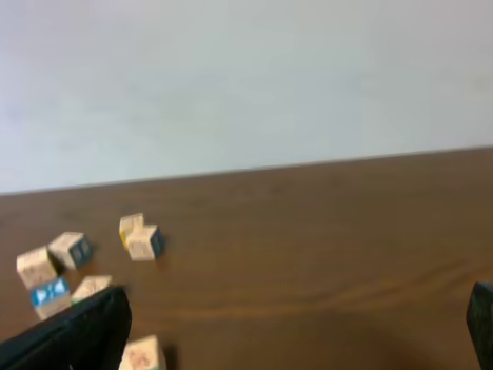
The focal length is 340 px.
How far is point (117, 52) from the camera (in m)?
0.521
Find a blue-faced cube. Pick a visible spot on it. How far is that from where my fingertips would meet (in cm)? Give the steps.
Where the fingertips would meet: at (291, 314), depth ≈ 9.5 cm
Blue-faced cube: at (68, 248), depth ≈ 39.4 cm
Forward = object depth - fingertip depth = 39.4 - 9.5 = 29.9 cm
Right of the fingertips ≈ -25.9 cm
Down from the fingertips ≈ 3.5 cm
Distance = √(forward² + right² + down²) = √(29.9² + (-25.9)² + 3.5²) = 39.7 cm
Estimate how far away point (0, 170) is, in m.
0.594
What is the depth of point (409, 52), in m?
0.549
